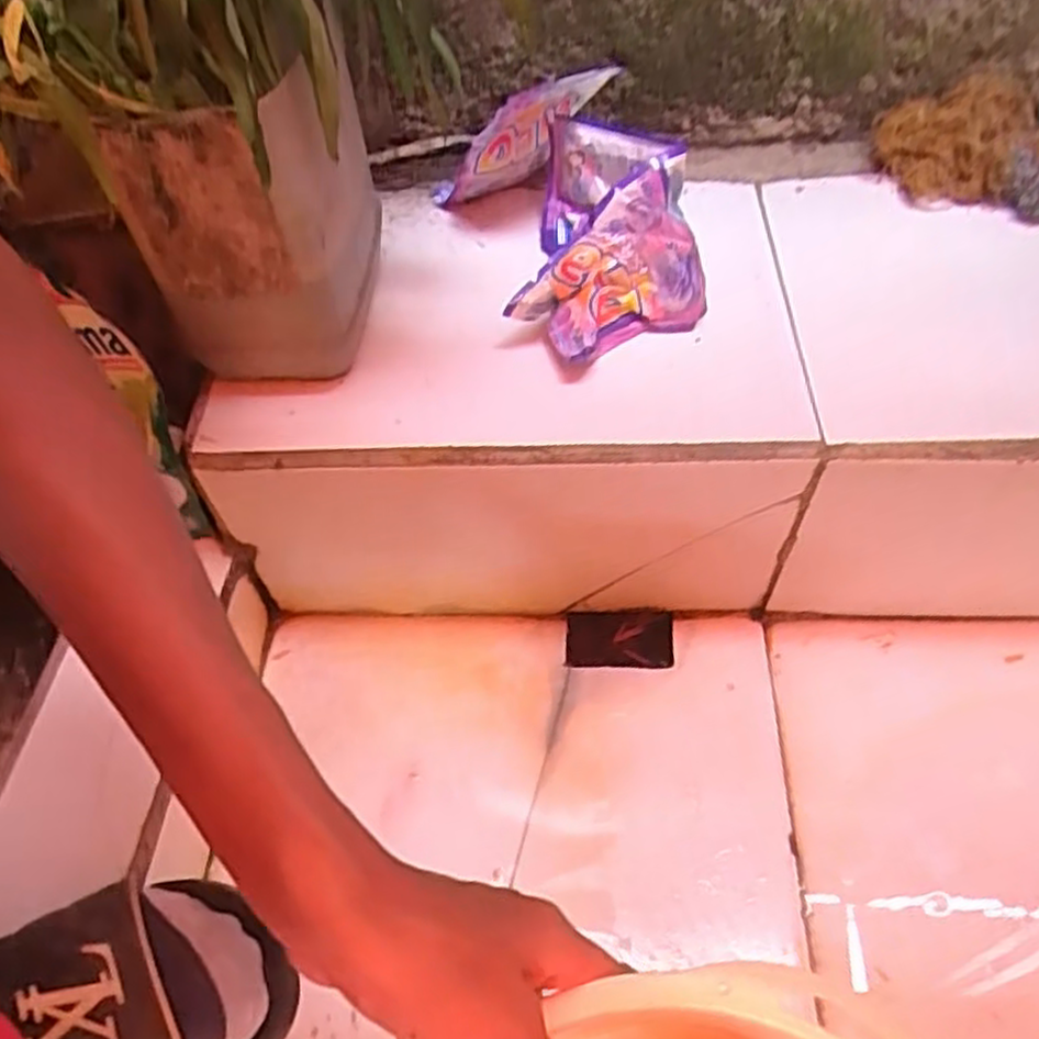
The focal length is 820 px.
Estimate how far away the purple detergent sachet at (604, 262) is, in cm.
54.5
